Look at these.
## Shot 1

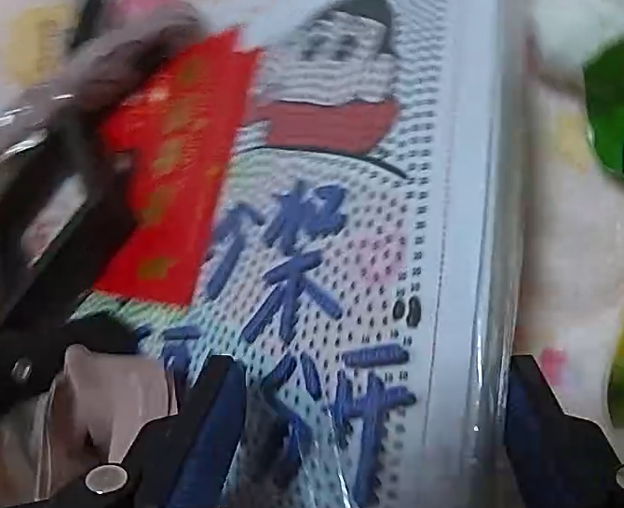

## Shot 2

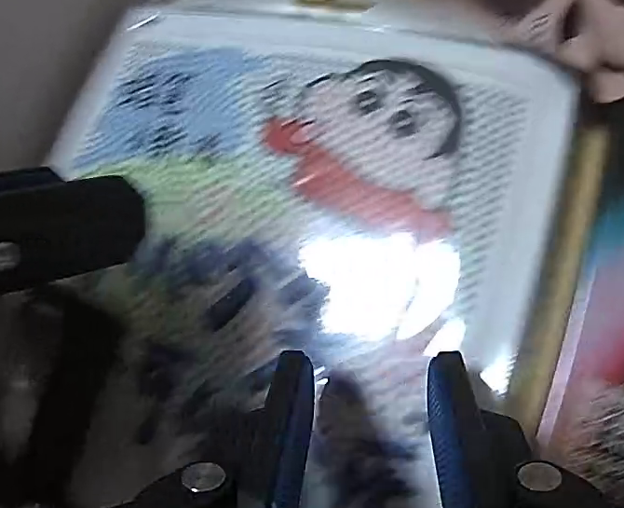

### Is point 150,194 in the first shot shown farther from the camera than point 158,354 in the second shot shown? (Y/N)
Y

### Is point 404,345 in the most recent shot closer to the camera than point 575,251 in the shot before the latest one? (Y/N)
Y

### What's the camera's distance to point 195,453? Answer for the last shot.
around 0.148 m

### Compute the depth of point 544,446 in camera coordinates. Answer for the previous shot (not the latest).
around 0.083 m

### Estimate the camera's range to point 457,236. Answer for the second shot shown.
around 0.140 m

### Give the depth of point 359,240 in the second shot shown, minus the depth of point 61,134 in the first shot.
-0.080 m

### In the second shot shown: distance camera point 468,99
around 0.149 m

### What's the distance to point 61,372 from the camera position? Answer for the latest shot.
around 0.153 m

